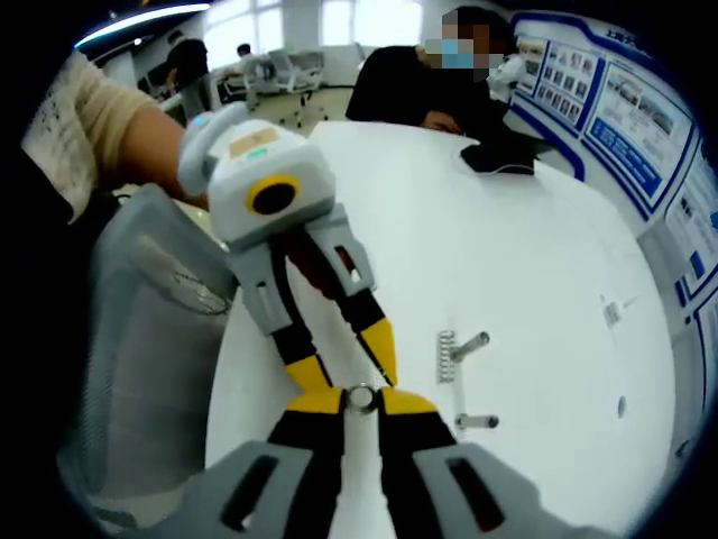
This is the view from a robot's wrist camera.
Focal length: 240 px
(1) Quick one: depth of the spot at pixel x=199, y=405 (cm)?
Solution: The depth is 20.5 cm.
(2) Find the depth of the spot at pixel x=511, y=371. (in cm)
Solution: Roughly 21.0 cm from the viewpoint.
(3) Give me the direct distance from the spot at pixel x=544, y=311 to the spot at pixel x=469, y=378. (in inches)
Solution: Approximately 6.2 in.
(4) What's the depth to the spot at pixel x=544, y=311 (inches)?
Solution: 9.8 in from the camera.
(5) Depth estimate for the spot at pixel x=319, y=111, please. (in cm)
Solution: Roughly 244.1 cm from the viewpoint.
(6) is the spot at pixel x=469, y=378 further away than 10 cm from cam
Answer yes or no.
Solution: Yes.
